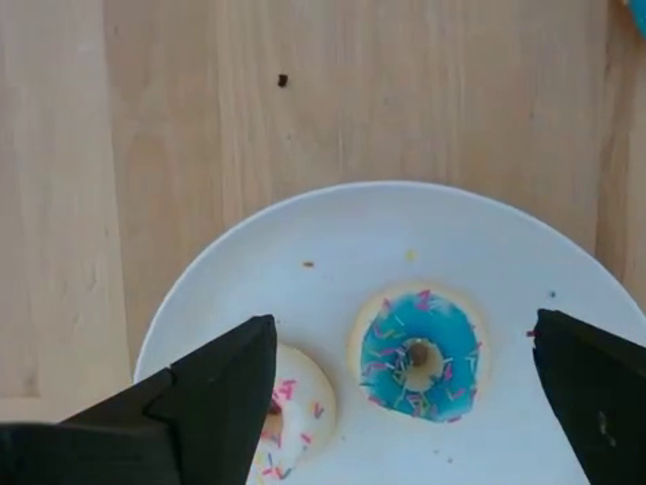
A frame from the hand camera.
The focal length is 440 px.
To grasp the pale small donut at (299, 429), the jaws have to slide left.
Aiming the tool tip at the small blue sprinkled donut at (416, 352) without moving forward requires one centimetre right and three centimetres down.
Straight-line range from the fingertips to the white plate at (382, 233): six centimetres.
